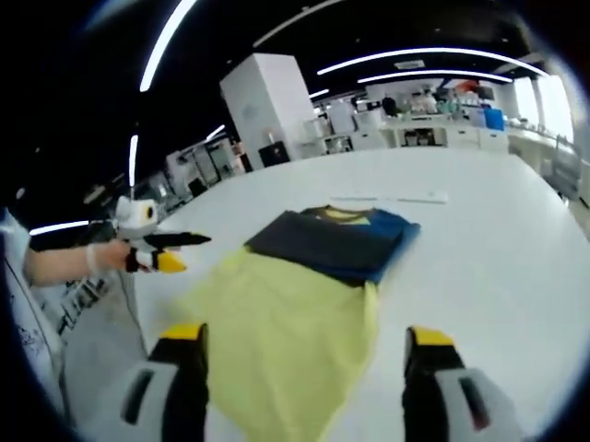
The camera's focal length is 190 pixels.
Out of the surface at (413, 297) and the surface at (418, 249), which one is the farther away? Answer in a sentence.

The surface at (418, 249) lies farther out.

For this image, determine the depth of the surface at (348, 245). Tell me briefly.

Maybe 0.297m.

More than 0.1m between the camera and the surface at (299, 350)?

Yep.

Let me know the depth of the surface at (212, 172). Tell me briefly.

5.282m from the camera.

